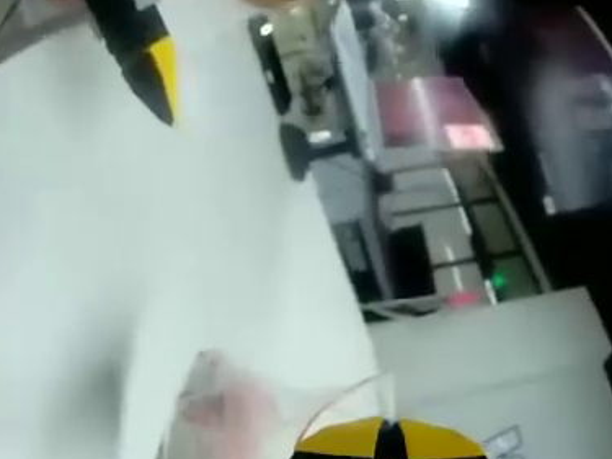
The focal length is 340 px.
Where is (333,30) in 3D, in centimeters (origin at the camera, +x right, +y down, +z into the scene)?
(2.7, -30.3, 46.5)

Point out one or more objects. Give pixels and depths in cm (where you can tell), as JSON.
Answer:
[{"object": "table", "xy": [18, 329]}, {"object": "bag", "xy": [224, 422]}, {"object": "pink screen", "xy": [433, 115], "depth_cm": 65.5}]

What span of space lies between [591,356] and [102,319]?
3.224 meters

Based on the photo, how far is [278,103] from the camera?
1.786 feet

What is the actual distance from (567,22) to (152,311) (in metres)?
1.023

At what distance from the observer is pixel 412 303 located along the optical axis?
2.791 m

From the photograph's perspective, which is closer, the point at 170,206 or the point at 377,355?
the point at 170,206

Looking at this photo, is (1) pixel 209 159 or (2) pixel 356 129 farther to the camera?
(2) pixel 356 129

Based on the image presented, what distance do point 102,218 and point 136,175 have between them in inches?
1.83

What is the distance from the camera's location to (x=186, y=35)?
289 mm

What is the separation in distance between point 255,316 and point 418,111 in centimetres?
53.6

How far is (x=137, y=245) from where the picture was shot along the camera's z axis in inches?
8.41

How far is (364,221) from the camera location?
229.7 centimetres

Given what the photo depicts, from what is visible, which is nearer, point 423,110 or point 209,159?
point 209,159

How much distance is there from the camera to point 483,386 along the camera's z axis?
7.305ft

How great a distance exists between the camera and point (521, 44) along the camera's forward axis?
1.971 ft

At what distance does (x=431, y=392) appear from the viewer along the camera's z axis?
7.661ft

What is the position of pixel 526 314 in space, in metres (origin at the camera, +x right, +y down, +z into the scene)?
(1.872, 0.719, 2.474)
